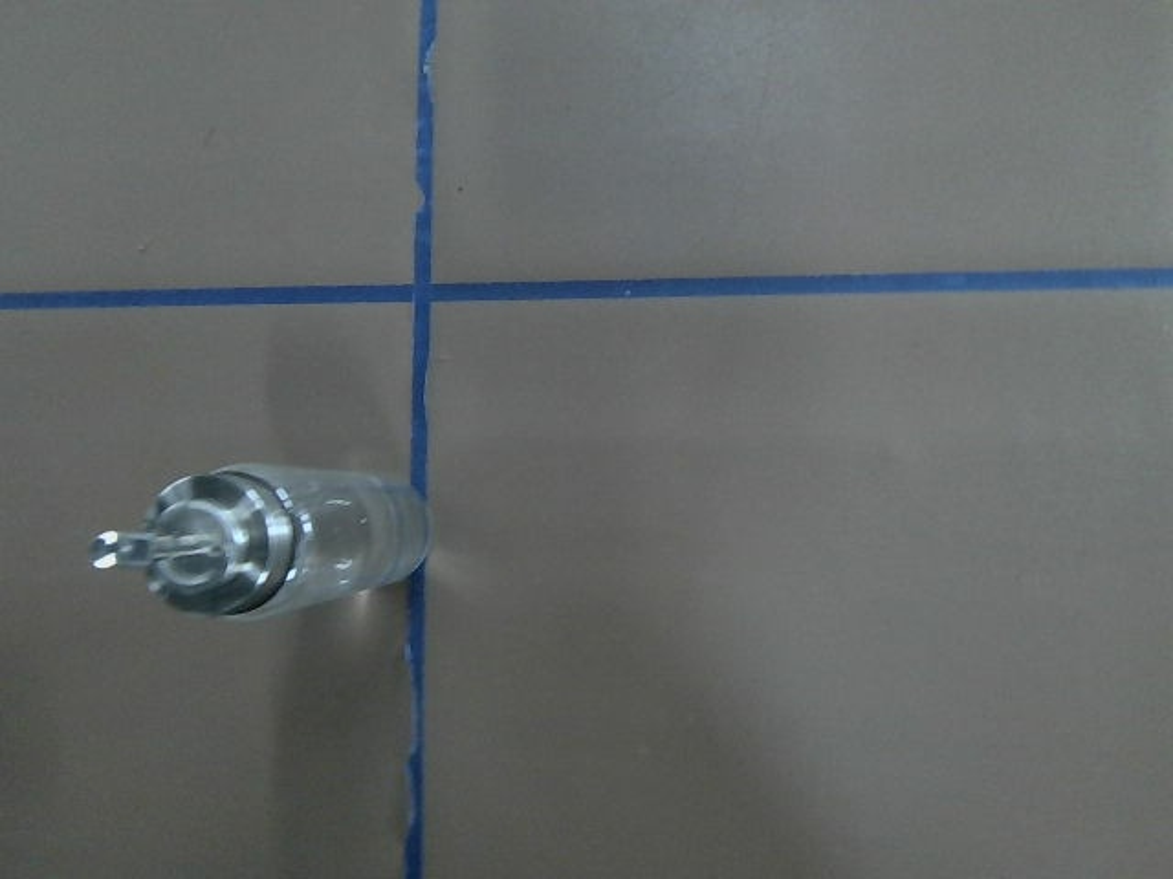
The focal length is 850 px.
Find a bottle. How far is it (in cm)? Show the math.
Location: (242, 541)
Opposite edges: (260, 466), (260, 616)
Span in pixels = 616 − 466 = 150 px
Actual span ≈ 5.5 cm
Distance from the camera = focal length × actual span / span in pixels = 850 × 5.5 / 150 = 31.2 cm
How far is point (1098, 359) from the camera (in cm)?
42.8
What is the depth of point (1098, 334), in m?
0.429
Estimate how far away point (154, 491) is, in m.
0.479
